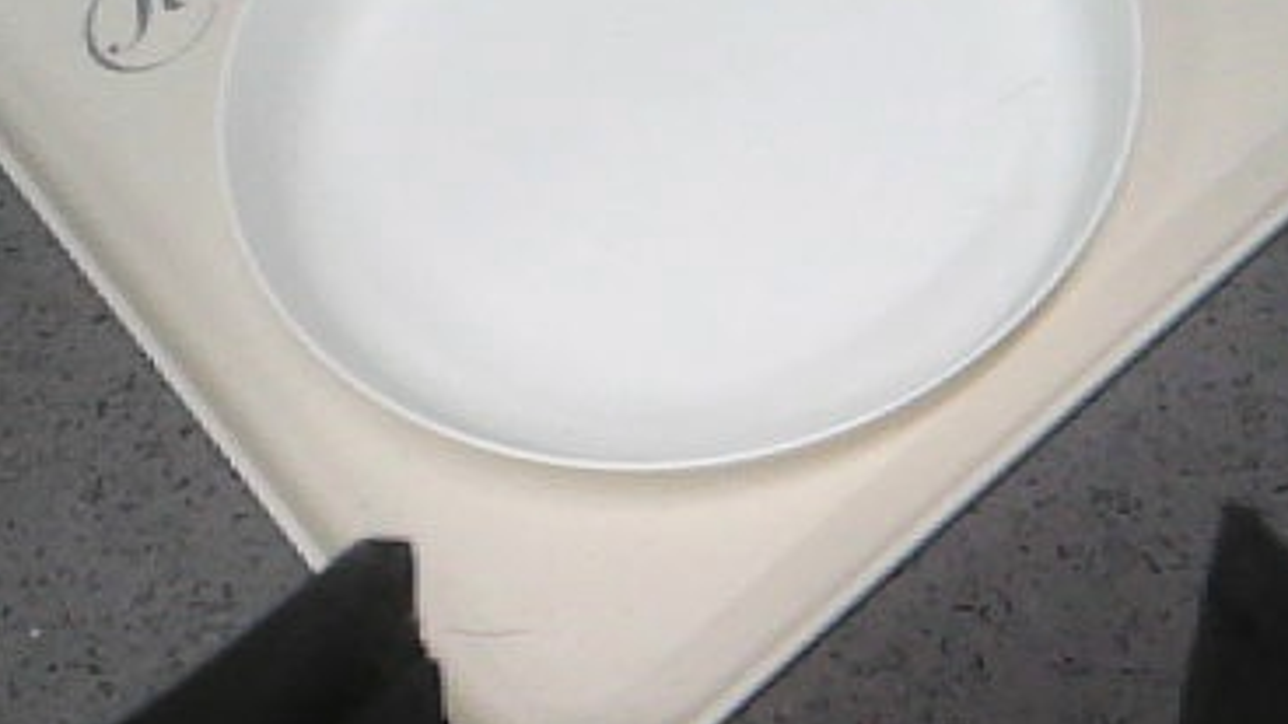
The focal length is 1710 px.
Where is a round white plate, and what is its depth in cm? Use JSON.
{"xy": [684, 89], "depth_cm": 35.8}
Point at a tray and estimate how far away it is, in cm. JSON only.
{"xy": [607, 610], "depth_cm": 30.3}
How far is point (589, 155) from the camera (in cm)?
35.1
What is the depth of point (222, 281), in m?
0.345
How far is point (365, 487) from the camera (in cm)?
31.9
